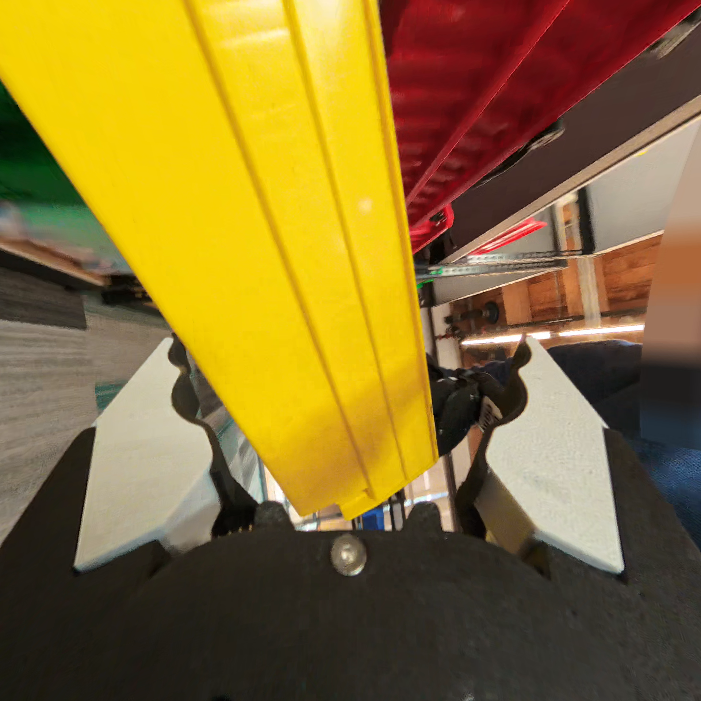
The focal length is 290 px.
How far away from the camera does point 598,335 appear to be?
212.3 centimetres

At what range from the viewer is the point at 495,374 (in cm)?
42.4

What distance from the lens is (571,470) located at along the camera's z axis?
6.6 centimetres

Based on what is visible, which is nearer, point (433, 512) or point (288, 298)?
point (433, 512)

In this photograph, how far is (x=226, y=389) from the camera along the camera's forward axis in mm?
128

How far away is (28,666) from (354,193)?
136 millimetres

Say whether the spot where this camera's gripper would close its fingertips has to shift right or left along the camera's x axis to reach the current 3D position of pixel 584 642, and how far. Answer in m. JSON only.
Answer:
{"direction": "right", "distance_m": 0.032}

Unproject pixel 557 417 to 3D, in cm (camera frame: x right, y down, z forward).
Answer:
(5.6, 1.8, 8.0)

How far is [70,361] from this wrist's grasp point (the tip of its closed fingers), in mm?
963

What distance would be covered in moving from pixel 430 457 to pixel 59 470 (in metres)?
0.19

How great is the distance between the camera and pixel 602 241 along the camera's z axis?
1124mm

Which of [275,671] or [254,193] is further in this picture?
[254,193]

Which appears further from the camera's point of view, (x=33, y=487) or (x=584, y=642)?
(x=33, y=487)

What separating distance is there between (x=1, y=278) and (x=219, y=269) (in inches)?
33.77

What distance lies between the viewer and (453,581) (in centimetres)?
4.6

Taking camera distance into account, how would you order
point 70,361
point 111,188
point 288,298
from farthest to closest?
point 70,361, point 288,298, point 111,188

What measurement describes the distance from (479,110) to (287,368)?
306 millimetres

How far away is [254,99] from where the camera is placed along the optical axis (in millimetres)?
89

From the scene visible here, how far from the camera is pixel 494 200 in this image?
72.2cm

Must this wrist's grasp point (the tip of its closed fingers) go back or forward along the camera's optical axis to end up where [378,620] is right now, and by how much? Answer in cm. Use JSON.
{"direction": "back", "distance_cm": 10.9}

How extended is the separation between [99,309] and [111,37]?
3.666ft

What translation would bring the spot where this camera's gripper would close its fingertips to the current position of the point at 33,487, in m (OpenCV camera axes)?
(-0.666, 0.302, 0.465)

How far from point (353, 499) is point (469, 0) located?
34.0 cm

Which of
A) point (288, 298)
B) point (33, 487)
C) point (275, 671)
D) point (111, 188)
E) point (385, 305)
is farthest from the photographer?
point (33, 487)

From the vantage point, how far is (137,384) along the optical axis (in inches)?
3.61

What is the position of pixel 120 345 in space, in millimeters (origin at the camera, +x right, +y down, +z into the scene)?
(-791, -17, 1010)

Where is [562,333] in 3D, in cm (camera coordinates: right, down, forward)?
(150.4, -12.0, 208.3)
